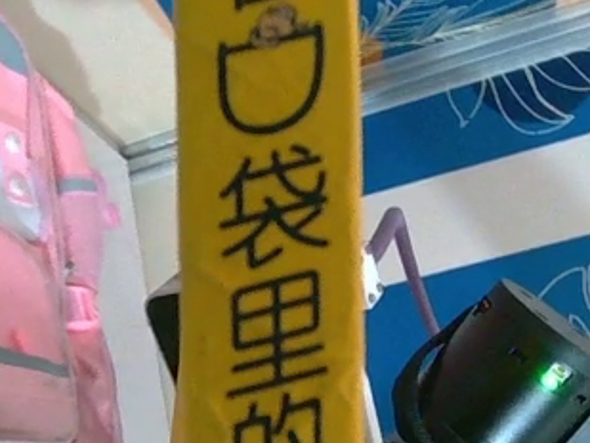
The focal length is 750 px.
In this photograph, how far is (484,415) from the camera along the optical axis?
0.27m

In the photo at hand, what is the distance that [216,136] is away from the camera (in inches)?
2.13

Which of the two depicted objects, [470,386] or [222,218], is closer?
[222,218]

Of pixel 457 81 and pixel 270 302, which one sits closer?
pixel 270 302

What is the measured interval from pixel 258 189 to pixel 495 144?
846 millimetres

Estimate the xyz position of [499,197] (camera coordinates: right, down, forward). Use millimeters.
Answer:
(226, -25, 846)

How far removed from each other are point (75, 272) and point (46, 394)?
0.15 metres

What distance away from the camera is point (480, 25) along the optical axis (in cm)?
86.5

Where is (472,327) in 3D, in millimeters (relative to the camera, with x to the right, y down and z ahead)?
(66, 40, 281)

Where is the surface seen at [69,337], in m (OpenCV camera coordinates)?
(-0.157, 0.080, 0.511)

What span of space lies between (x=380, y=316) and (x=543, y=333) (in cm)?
57.7

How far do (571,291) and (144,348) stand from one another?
454 millimetres

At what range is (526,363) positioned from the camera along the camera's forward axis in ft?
0.86

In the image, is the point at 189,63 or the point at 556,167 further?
the point at 556,167

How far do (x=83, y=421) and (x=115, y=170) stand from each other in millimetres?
424

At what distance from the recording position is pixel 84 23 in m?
0.71

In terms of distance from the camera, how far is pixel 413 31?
2.798ft

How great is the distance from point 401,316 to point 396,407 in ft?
1.78

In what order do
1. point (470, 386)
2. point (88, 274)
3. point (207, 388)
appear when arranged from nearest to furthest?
point (207, 388) < point (470, 386) < point (88, 274)

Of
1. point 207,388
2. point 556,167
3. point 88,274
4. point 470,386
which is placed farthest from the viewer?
point 556,167

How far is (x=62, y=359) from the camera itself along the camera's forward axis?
45.8 cm

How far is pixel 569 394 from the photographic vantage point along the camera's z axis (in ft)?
0.86

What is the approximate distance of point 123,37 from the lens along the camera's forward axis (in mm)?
742
